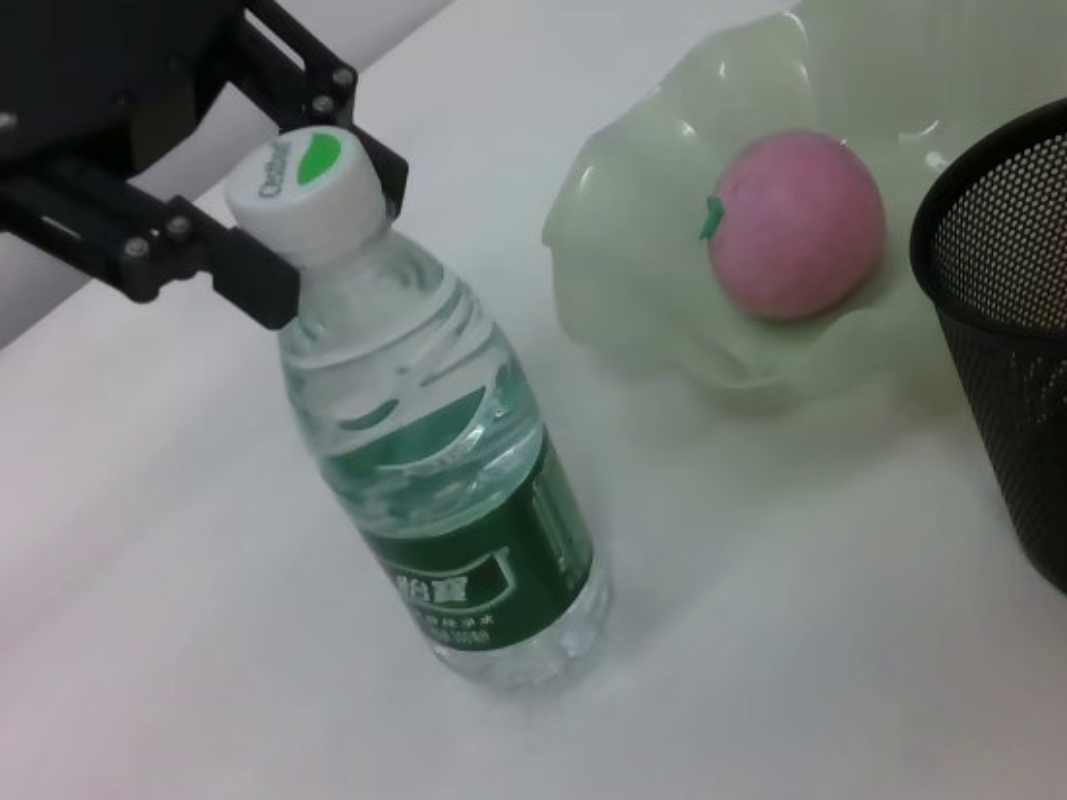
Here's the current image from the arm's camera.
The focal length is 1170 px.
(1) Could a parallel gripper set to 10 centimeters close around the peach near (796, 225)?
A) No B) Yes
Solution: B)
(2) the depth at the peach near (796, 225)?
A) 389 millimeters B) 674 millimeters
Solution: A)
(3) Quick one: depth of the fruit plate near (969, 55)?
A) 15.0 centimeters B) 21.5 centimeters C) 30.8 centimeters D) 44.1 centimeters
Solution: D)
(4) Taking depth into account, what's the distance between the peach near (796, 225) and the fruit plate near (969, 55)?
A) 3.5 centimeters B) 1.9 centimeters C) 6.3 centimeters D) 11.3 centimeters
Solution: D)
